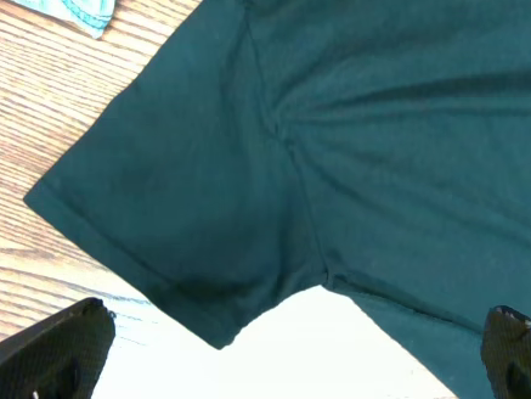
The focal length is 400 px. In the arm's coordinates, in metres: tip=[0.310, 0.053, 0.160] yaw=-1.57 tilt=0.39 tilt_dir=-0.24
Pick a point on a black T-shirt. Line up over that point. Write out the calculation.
Black T-shirt: at (391, 135)
Spot straight below the gripper: (271, 213)
Offset right in the image ~ 0.080 m
Offset up in the image ~ 0.053 m
Image right, in the arm's axes = (cos(yaw), sin(yaw)) = (cos(-1.57), sin(-1.57)) = (0.001, -1.000)
Image up, in the arm's axes = (-sin(yaw), cos(yaw)) = (1.000, 0.001)
Move = offset right * image right + offset up * image up = 0.080 * (0.001, -1.000) + 0.053 * (1.000, 0.001) = (0.053, -0.080) m
Target = tip + move = (0.310, 0.053) + (0.053, -0.080) = (0.363, -0.027) m
Length of the move = sqrt(0.053**2 + (-0.080)**2) = 0.096 m
Lined up already (within 0.02 m)? 0.096 >= 0.02, so no
